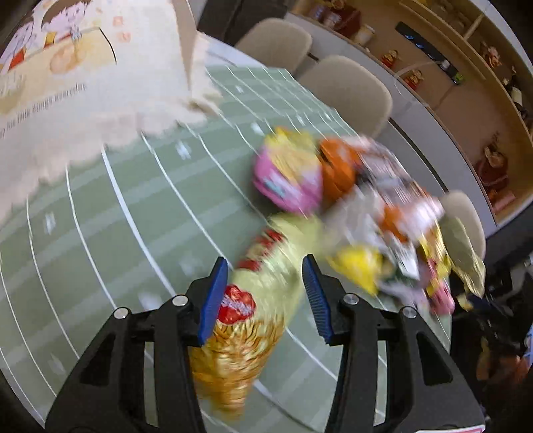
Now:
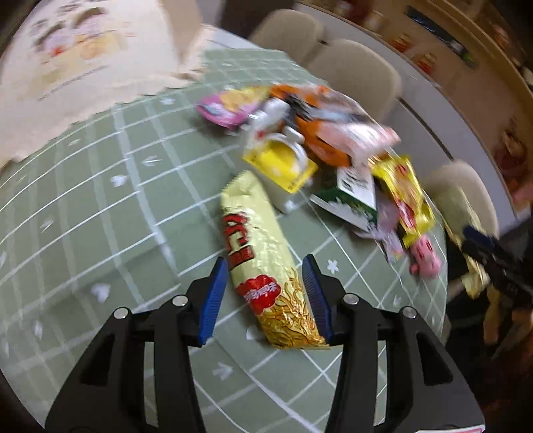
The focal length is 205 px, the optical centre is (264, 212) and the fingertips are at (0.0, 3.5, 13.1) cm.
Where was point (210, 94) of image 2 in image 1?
[238, 138]
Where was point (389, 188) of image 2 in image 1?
[423, 249]
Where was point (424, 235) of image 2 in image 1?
[441, 282]
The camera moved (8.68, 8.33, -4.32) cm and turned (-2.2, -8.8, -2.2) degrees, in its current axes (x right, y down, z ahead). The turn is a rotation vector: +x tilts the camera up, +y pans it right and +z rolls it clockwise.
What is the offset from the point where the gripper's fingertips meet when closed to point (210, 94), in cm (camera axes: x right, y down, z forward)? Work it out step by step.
Same point in image 1: (238, 138)
Lens distortion: too large to triangulate
Depth ≈ 25.8 cm
Right of the camera ≈ -7.9 cm
Down from the camera ≈ -17.4 cm
From the fingertips = (right, down, depth) − fingertips = (-7.9, -17.4, 25.8) − (0.0, 3.5, 13.1) = (-7.9, -20.9, 12.7) cm
Would the fingertips close on that exact spot? no
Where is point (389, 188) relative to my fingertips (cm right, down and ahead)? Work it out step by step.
Same point in image 1: (423, 249)
Lens distortion: too large to triangulate
Depth ≈ 21.7 cm
Right of the camera ≈ 15.5 cm
Down from the camera ≈ -3.0 cm
From the fingertips = (right, down, depth) − fingertips = (15.5, -3.0, 21.7) − (0.0, 3.5, 13.1) = (15.5, -6.5, 8.6) cm
Would the fingertips close on that exact spot? no
